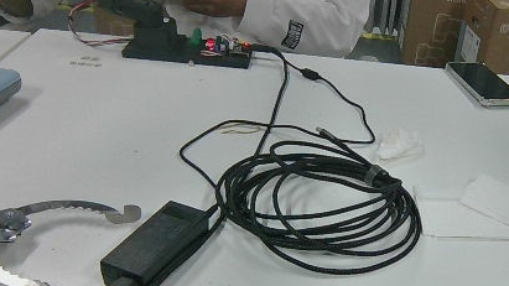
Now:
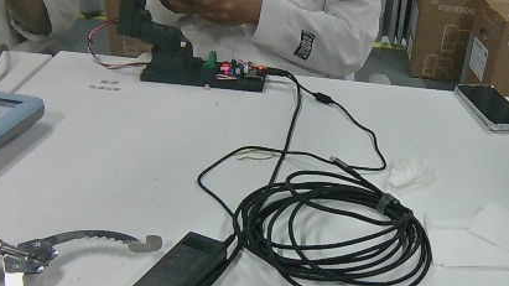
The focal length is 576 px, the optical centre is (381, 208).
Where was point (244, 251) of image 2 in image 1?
[227, 222]
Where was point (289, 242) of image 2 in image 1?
[273, 212]
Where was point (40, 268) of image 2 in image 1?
[12, 237]
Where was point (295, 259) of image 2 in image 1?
[280, 229]
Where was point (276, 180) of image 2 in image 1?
[261, 151]
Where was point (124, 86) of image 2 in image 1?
[105, 62]
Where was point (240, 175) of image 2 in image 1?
[224, 147]
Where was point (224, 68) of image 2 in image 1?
[209, 44]
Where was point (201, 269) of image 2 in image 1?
[181, 237]
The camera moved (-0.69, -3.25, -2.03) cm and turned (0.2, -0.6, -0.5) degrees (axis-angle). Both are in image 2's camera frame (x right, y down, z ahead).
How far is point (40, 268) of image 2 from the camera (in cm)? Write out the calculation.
Same point in image 1: (12, 237)
Lens distortion: small
Without the rotation = (12, 237) rotated by (-0.2, 0.6, 0.5) degrees = (20, 236)
Disparity in y = 236 - 268 = -32 px
Pixels from centre = 236 - 208 = 28 px
Depth = (focal length * move down - pixels from centre * move ahead) / disparity = (576 * (-3.25) - 28 * (-2.03)) / (-32) = (-1872 - (-56.84)) / (-32) = -1815.16 / (-32) = 56.7 cm
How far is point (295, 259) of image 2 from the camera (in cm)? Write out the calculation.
Same point in image 1: (280, 229)
Lens distortion: small
Without the rotation = (280, 229) rotated by (-0.2, 0.6, 0.5) degrees = (286, 230)
Disparity in y = 230 - 259 = -29 px
Pixels from centre = 230 - 208 = 22 px
Depth = (focal length * move down - pixels from centre * move ahead) / disparity = (576 * (-3.25) - 22 * (-2.03)) / (-29) = (-1872 - (-44.66)) / (-29) = -1827.34 / (-29) = 63.0 cm
